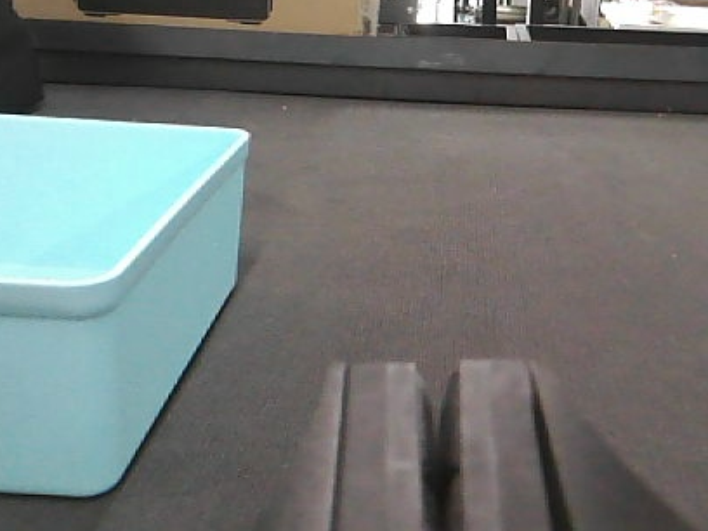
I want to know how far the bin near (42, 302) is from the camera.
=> around 329 mm
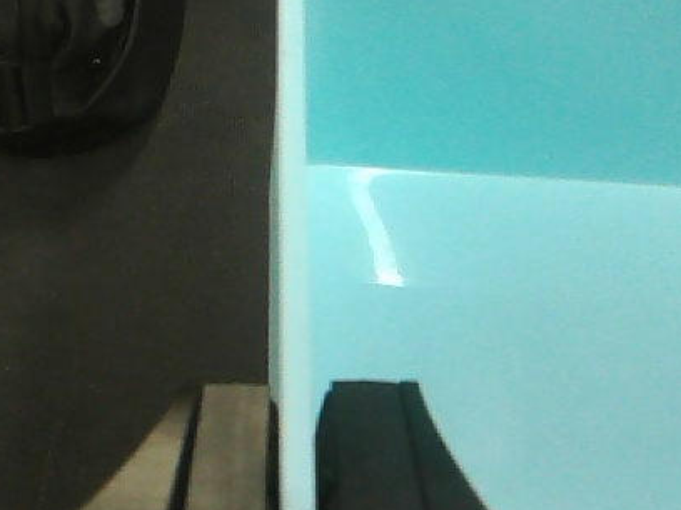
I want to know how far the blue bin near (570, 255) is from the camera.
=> around 238 mm
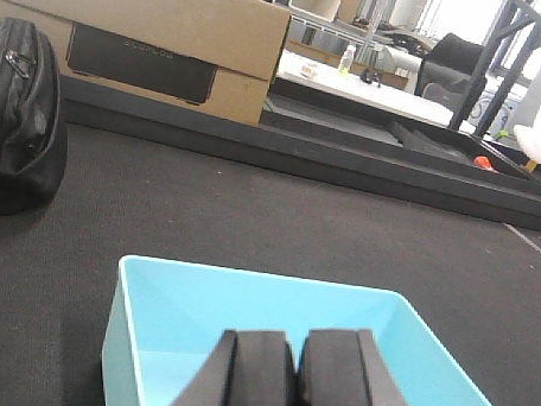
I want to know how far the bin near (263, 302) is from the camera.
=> around 600 mm
